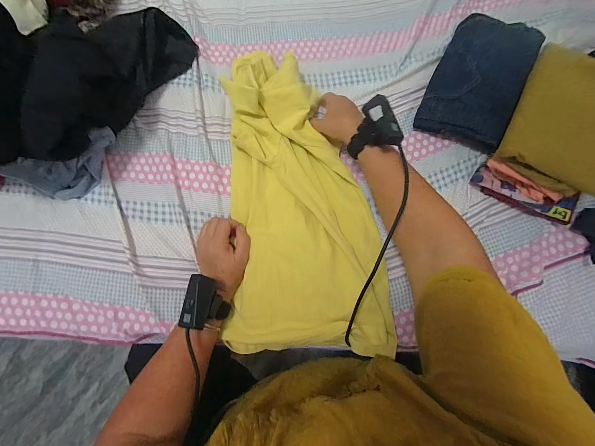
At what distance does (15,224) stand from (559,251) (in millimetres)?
899

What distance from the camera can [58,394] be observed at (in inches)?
30.82

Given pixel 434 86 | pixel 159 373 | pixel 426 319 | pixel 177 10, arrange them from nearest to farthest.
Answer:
1. pixel 426 319
2. pixel 159 373
3. pixel 434 86
4. pixel 177 10

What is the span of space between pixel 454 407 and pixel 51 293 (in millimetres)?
541

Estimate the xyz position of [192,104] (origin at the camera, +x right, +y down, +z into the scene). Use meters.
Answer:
(-0.201, -0.227, 0.493)

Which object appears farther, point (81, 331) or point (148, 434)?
point (81, 331)

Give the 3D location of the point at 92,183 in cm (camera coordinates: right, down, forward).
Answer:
(-35.2, -6.7, 44.3)

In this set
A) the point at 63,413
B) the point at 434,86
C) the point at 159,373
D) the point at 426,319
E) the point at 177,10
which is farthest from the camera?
the point at 63,413

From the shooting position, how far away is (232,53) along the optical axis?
21.22 inches

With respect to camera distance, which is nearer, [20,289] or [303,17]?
[20,289]

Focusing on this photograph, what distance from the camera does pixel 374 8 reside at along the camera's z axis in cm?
56.2

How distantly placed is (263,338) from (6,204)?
1.641ft

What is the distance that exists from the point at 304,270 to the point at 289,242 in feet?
0.166

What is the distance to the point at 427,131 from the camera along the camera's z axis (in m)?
0.487

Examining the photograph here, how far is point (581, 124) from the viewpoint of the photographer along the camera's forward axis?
0.382 meters

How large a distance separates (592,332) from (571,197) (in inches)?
7.98

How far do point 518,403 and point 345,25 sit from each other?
668mm

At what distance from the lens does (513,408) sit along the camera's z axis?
0.595 feet

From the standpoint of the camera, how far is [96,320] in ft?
1.304

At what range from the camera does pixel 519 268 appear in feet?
1.314

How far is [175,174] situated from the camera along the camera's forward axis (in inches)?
17.80

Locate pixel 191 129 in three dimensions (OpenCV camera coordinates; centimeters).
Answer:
(-19.8, -17.4, 48.1)

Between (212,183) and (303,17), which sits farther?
(303,17)
